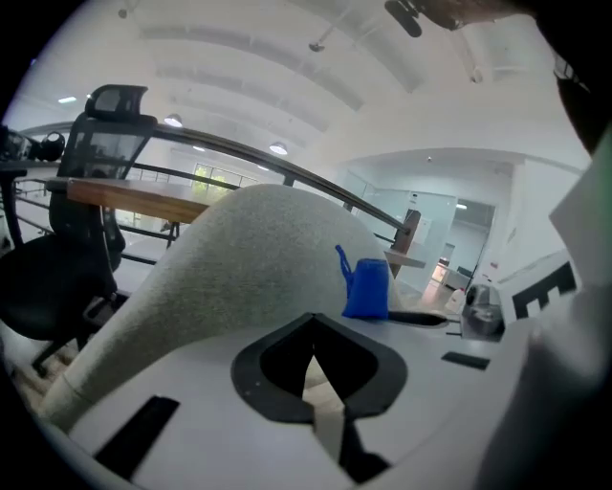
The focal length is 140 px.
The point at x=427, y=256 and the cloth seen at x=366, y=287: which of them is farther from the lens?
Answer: The point at x=427, y=256
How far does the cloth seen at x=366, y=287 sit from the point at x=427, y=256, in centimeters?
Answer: Approx. 386.6 cm
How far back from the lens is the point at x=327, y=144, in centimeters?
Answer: Approx. 358.0 cm
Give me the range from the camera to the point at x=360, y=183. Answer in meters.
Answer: Approx. 4.124 m
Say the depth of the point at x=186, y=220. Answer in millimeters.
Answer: Approx. 142 mm
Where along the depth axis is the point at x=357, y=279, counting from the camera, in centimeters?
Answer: Approx. 12.6 cm
